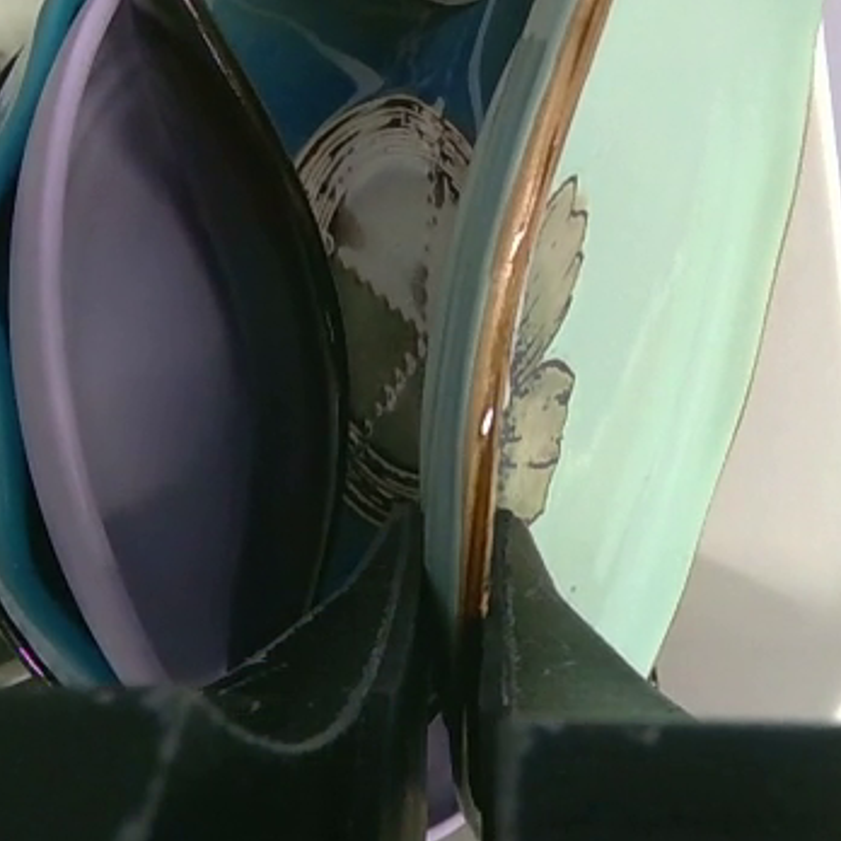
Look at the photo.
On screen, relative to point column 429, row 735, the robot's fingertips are higher.
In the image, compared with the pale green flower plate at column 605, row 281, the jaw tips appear lower.
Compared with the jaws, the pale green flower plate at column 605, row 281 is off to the right.
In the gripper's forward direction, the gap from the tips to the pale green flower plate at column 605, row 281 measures 2.0 inches.
